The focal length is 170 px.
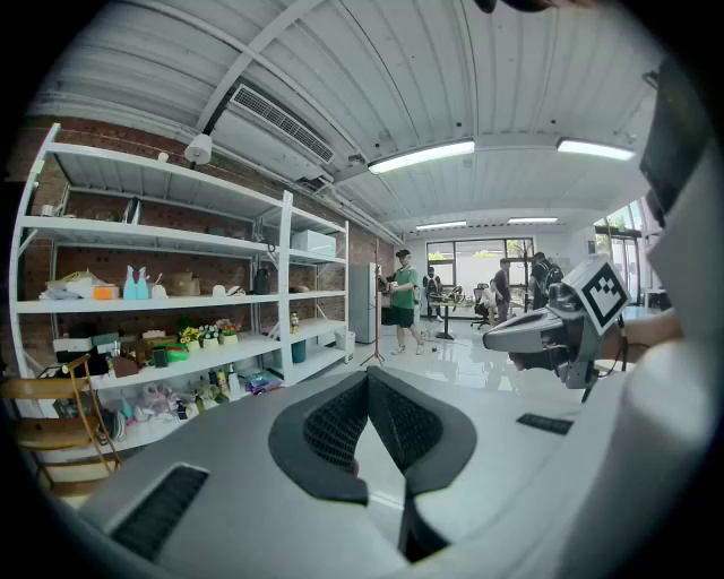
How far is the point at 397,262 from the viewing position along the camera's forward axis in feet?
19.469

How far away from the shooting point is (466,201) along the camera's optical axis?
10.343 ft

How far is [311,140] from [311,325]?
7.055 ft

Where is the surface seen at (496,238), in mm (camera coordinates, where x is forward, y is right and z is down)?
(4618, 4273, -1619)

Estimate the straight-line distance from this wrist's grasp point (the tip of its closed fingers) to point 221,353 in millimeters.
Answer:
1471

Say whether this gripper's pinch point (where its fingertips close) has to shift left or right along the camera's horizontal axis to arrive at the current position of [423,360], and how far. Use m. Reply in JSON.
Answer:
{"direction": "right", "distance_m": 0.893}

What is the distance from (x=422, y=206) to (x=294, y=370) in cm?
397.4

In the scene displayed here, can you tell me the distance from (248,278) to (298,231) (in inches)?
35.90

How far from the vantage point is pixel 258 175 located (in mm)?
1690

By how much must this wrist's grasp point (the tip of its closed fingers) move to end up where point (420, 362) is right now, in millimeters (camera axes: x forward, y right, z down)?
(2222, 819, 1048)

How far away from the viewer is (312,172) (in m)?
1.885

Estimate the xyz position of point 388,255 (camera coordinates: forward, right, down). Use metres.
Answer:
(5.505, 0.804, -1.081)

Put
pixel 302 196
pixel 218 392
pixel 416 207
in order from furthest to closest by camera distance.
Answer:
pixel 416 207, pixel 302 196, pixel 218 392

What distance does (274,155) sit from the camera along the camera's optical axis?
4.881 feet

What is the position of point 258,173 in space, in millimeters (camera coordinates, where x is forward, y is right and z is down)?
(1685, -1307, -1420)

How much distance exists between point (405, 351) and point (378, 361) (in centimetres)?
64.7

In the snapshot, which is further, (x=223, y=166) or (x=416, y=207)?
(x=416, y=207)

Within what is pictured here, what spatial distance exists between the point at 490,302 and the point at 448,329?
122.9 cm

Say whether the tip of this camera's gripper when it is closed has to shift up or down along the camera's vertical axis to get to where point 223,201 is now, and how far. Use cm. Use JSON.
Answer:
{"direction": "up", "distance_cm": 82.3}

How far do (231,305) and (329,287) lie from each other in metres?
1.680

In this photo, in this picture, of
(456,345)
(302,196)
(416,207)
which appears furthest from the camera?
(416,207)

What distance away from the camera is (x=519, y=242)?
4340 millimetres

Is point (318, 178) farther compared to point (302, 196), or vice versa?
point (302, 196)

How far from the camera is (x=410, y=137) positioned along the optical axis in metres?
1.637

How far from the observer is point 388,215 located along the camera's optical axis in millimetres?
4065

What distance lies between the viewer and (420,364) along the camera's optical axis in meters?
2.255

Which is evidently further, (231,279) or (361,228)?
(361,228)
